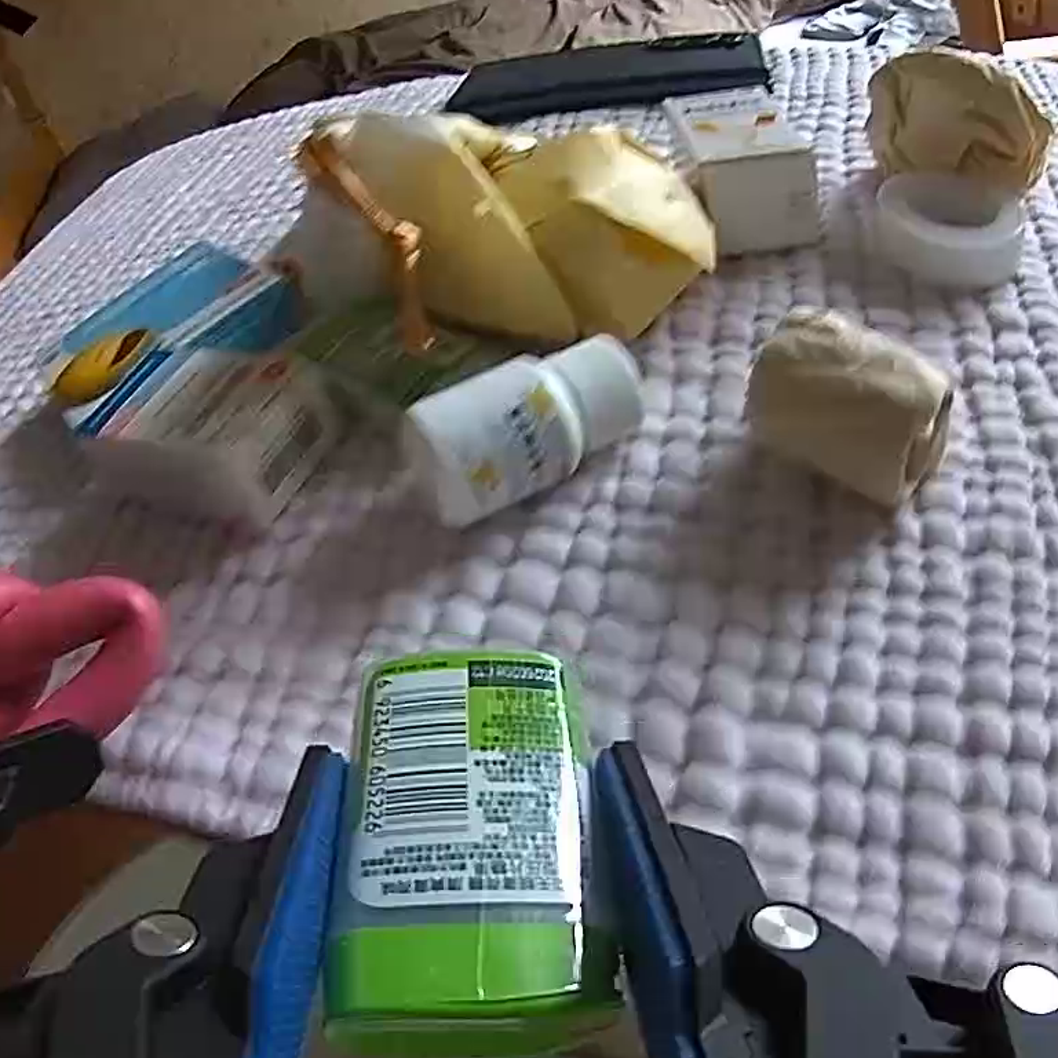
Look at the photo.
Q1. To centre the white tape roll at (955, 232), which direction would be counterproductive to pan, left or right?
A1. left

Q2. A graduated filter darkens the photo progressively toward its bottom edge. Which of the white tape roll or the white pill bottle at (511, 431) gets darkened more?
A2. the white pill bottle

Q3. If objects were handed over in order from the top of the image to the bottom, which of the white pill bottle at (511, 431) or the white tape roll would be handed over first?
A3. the white tape roll

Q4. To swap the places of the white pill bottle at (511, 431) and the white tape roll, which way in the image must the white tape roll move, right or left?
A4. left

